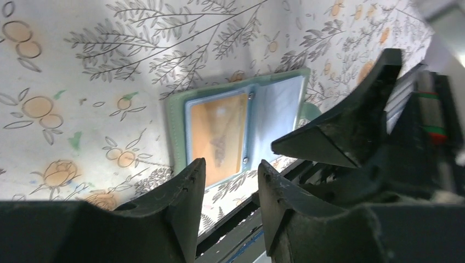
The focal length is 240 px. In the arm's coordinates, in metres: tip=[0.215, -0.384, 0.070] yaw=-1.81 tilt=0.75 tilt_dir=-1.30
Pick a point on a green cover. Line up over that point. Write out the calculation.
Green cover: at (176, 101)
Going straight down, the gripper lands at: (187, 130)
Error right in the picture ≈ -0.004 m
Error up in the picture ≈ 0.026 m
Picture right, in the arm's axes = (cos(yaw), sin(yaw)) = (cos(-1.81), sin(-1.81)) = (-0.237, -0.972)
Picture up, in the arm's axes = (-sin(yaw), cos(yaw)) = (0.972, -0.237)
Move = error right · picture right + error up · picture up = -0.004 · (-0.237, -0.972) + 0.026 · (0.972, -0.237) = (0.026, -0.002) m
Target = tip + move = (0.215, -0.384) + (0.026, -0.002) = (0.241, -0.386) m
Distance to move = √(0.026² + (-0.002)²) = 0.026 m
Lined up before the move (within 0.02 m)? 0.026 ≥ 0.02, so no
